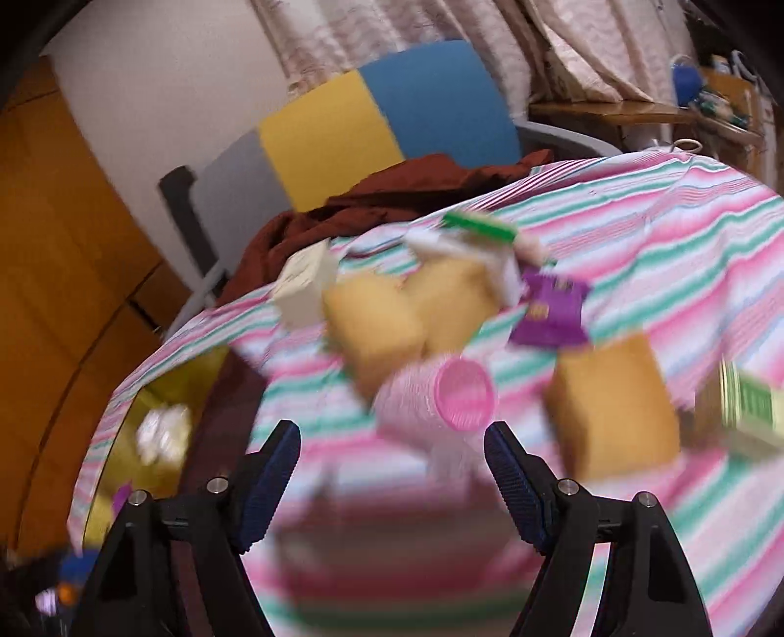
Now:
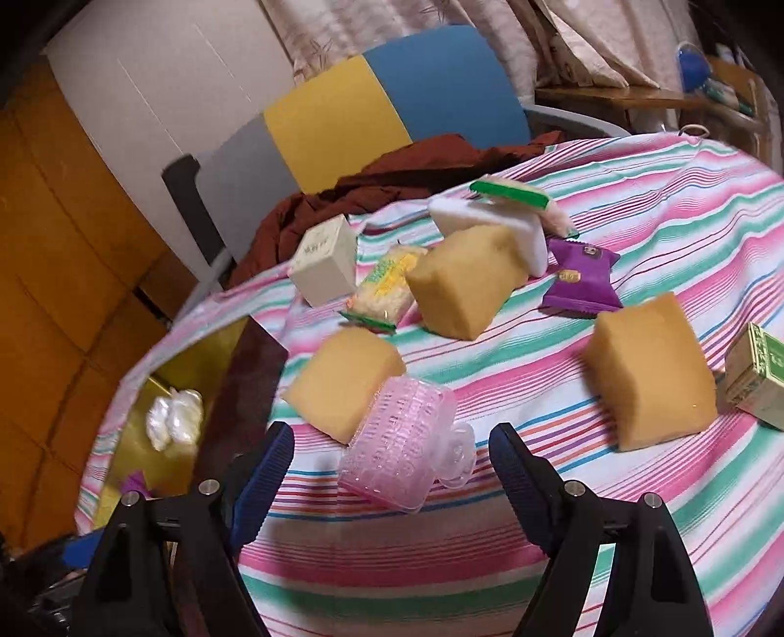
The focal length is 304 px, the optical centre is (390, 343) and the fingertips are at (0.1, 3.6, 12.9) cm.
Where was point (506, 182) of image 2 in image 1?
[478, 214]
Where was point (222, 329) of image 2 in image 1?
[210, 347]
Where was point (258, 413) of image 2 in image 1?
[239, 437]
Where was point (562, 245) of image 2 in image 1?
[535, 276]
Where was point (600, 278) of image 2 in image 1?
[569, 311]
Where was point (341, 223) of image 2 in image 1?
[323, 250]
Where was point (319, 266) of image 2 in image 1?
[299, 294]
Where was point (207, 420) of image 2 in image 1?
[191, 440]
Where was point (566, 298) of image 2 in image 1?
[532, 333]
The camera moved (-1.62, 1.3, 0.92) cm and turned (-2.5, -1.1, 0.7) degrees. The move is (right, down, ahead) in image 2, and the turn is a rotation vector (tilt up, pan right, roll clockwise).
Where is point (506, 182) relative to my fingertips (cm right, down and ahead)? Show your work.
Match in image 1: (478, 214)
Lens distortion: too large to triangulate
Depth ≈ 17.7 cm
Right of the camera ≈ 8.1 cm
Down from the camera ≈ -11.2 cm
Offset = (right, down, depth) − fingertips = (8.1, -11.2, 17.7) − (0.1, 3.6, 12.9) = (8.0, -14.8, 4.8) cm
Would closing now pinch that exact spot? no
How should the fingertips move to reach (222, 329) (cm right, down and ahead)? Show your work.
Match in image 1: (210, 347)
Lens distortion: too large to triangulate
Depth ≈ 26.7 cm
Right of the camera ≈ -16.6 cm
Down from the camera ≈ -1.4 cm
Offset = (right, down, depth) − fingertips = (-16.6, -1.4, 26.7) − (0.1, 3.6, 12.9) = (-16.7, -5.0, 13.8) cm
Would closing now pinch that exact spot? no
